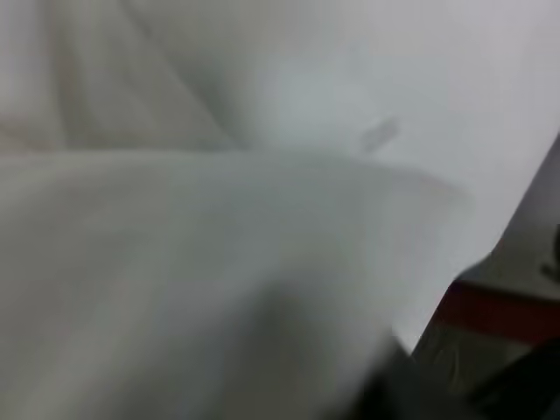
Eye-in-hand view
closer one? pixel (34, 18) / pixel (181, 25)
=> pixel (34, 18)
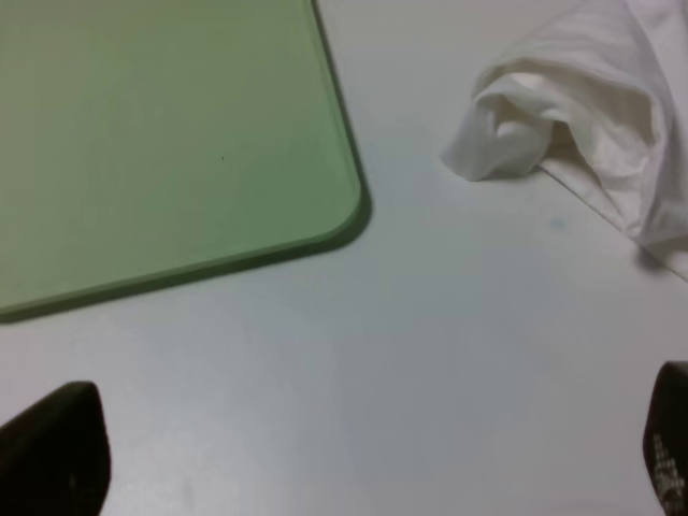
closer one? pixel (277, 74) / pixel (524, 370)
=> pixel (524, 370)
